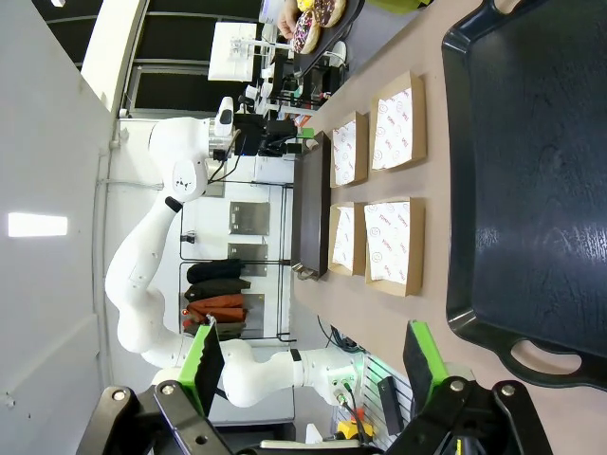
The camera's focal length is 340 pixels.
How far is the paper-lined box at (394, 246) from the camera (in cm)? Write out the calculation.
Real span ≈ 15.1 cm
Endpoints: (394, 198), (394, 295)
Span in the image = 295 - 198 = 97 px
Depth = focal length * real span / span in the image = 340 * 15.1 / 97 = 52.9 cm
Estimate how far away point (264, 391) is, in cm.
89.8
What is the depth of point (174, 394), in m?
0.09
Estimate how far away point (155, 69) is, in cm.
396.9
